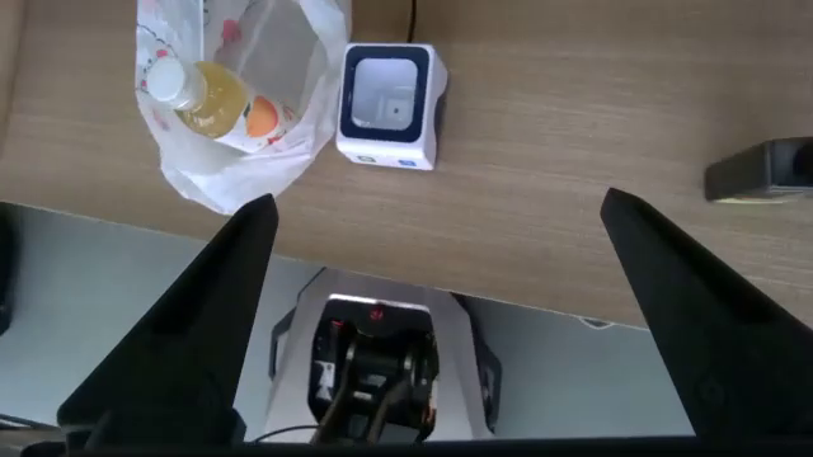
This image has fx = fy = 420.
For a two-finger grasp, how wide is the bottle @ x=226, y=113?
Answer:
Close to 6.1 cm.
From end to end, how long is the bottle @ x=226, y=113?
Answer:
Looks like 12.3 cm.
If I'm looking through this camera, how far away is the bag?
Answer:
Around 49.1 cm.
